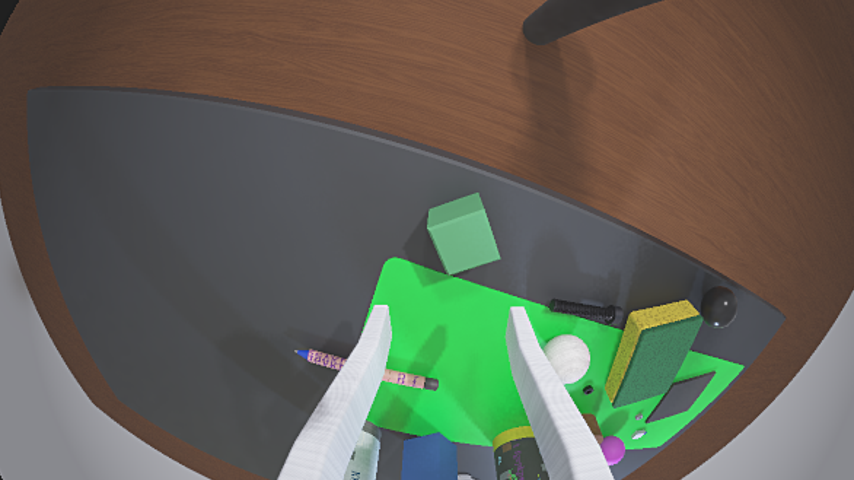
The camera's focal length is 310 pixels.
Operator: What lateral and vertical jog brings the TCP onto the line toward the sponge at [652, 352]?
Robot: right by 0.172 m, down by 0.079 m
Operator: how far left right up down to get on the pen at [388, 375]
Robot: left by 0.052 m, down by 0.108 m
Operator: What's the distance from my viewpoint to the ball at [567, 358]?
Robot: about 0.208 m
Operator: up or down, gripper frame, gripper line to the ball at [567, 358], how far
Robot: down by 0.068 m
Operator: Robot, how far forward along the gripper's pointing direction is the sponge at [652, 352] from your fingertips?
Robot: about 0.039 m
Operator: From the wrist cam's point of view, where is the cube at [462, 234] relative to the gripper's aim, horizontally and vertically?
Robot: right by 0.007 m, up by 0.030 m
